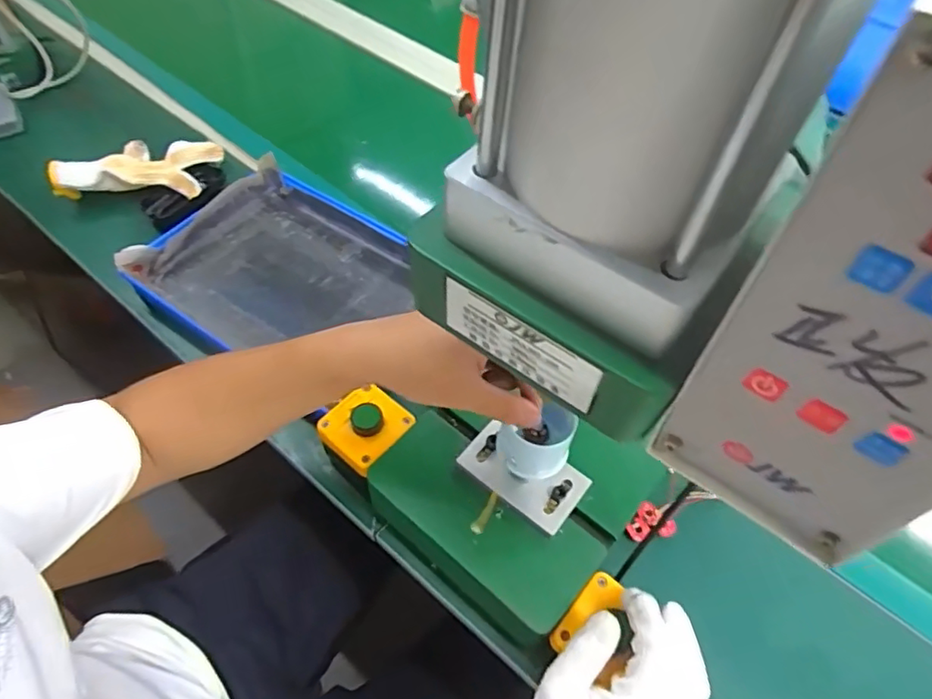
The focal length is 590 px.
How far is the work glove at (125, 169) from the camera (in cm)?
76.2
